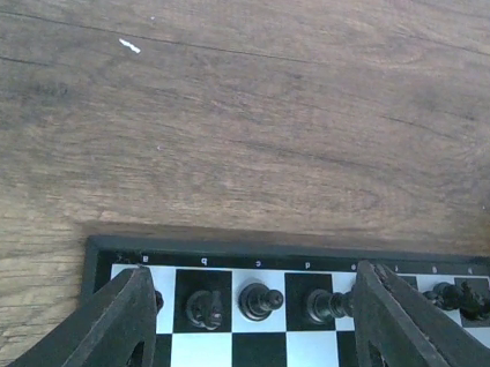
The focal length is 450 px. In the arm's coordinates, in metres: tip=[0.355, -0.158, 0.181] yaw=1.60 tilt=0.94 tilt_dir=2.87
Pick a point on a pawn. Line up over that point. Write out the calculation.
Pawn: pixel (257, 300)
Where the gripper would land: (134, 322)
Offset right in the image ≈ 0.059 m
Offset up in the image ≈ 0.010 m
Image right, in the arm's axes = (cos(yaw), sin(yaw)) = (cos(1.60), sin(1.60)) = (-0.029, 1.000)
Image up, in the arm's axes = (-sin(yaw), cos(yaw)) = (-1.000, -0.029)
Move = offset right × image right + offset up × image up = 0.059 × (-0.029, 1.000) + 0.010 × (-1.000, -0.029) = (-0.012, 0.059) m
New position = tip + move = (0.355, -0.158) + (-0.012, 0.059) = (0.343, -0.099) m
Length of the move = √((-0.012)² + 0.059²) = 0.060 m
Lined up already (within 0.02 m)? 0.060 ≥ 0.02, so no
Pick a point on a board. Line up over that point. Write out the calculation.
Board: pixel (283, 358)
Where the gripper would land: (134, 322)
Offset right in the image ≈ 0.077 m
Offset up in the image ≈ -0.018 m
Image right, in the arm's axes = (cos(yaw), sin(yaw)) = (cos(1.60), sin(1.60)) = (-0.029, 1.000)
Image up, in the arm's axes = (-sin(yaw), cos(yaw)) = (-1.000, -0.029)
Move = offset right × image right + offset up × image up = 0.077 × (-0.029, 1.000) + (-0.018) × (-1.000, -0.029) = (0.016, 0.078) m
New position = tip + move = (0.355, -0.158) + (0.016, 0.078) = (0.371, -0.080) m
Length of the move = √(0.016² + 0.078²) = 0.080 m
Lined up already (within 0.02 m)? 0.080 ≥ 0.02, so no
